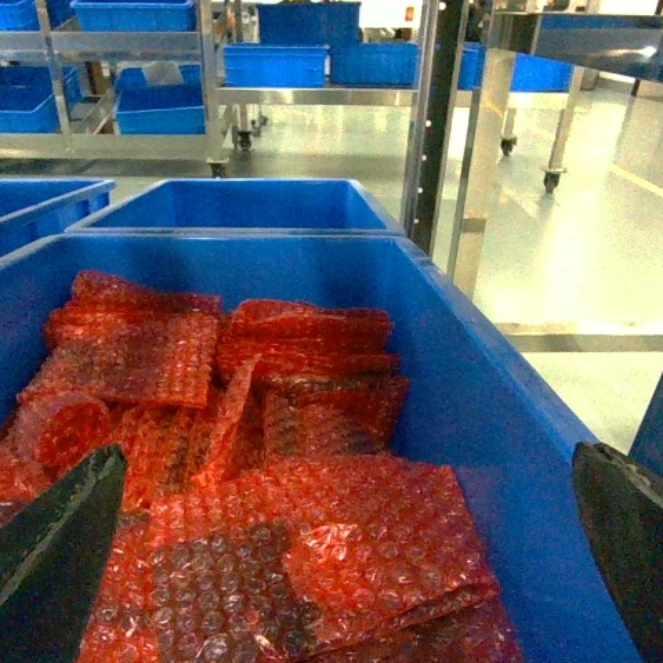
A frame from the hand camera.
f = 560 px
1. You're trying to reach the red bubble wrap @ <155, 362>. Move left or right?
left
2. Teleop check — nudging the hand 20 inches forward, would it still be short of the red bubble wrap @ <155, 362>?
No
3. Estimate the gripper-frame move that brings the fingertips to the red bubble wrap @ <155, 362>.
Left 4.8 inches, then down 6.2 inches, then forward 11.2 inches
